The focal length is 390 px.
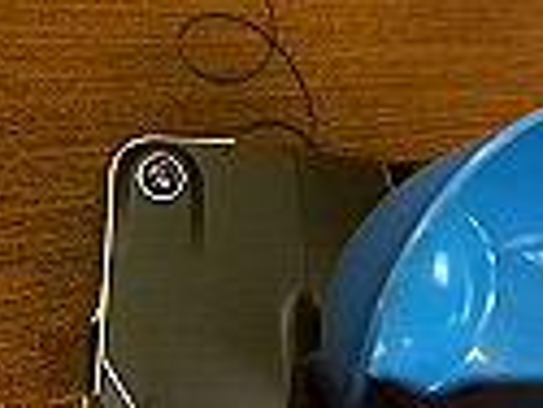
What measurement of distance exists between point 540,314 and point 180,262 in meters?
0.36

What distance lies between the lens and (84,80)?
616mm

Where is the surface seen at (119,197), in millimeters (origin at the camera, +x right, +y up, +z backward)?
(-183, 8, -467)

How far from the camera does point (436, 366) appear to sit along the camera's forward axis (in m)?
0.18

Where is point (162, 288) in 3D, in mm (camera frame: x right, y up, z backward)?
(-123, -96, -441)

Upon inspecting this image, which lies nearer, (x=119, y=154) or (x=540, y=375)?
(x=540, y=375)

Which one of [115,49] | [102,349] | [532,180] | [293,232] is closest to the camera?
[532,180]

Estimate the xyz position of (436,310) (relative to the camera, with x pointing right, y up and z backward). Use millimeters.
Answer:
(73, -47, -177)

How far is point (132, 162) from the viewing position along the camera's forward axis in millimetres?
487

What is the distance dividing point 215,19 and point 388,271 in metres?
0.81

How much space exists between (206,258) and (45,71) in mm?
447

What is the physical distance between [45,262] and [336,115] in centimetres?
60.2

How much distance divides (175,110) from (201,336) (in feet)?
1.09

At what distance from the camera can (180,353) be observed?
0.42m

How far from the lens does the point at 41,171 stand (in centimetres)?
52.8

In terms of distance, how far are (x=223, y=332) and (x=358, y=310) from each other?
34.7cm

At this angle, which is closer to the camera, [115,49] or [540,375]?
[540,375]

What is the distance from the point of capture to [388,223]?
0.437 ft

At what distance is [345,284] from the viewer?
0.14m

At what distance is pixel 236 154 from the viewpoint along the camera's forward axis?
56.0cm

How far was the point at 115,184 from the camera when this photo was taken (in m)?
0.47

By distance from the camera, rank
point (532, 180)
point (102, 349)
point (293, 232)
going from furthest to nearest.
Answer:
point (293, 232) → point (102, 349) → point (532, 180)

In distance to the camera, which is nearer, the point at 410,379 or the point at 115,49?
the point at 410,379
